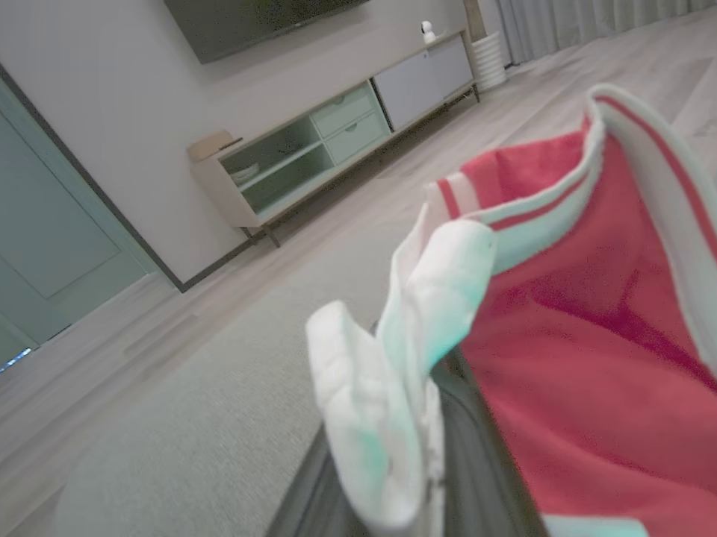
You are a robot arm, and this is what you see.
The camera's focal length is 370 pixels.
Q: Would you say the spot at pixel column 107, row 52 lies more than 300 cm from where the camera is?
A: no
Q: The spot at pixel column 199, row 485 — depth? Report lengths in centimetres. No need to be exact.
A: 24 cm
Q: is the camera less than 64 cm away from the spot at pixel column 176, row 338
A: no
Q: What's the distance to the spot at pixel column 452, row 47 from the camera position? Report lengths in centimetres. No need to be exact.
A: 251 cm
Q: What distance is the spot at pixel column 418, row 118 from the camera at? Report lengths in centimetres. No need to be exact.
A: 241 cm
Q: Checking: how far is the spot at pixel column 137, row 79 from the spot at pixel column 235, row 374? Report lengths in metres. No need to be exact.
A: 2.02 m
